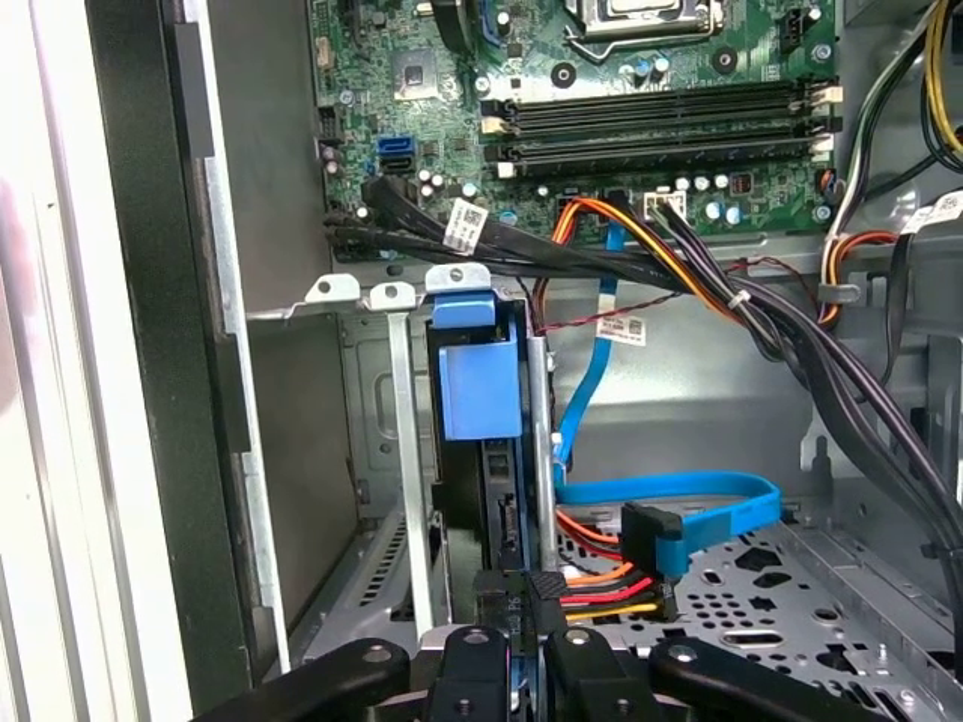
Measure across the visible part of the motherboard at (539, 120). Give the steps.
True span ≈ 23.8 cm
Opposite edges: (321, 120), (840, 120)
Span in pixels = 840 − 321 = 519 px
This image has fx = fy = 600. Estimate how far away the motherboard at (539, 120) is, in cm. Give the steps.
Depth = focal length × true span ÷ span in pixels = 600 × 23.8 ÷ 519 = 27.5 cm
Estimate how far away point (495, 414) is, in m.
0.16
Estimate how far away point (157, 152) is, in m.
0.14
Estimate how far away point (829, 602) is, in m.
0.24
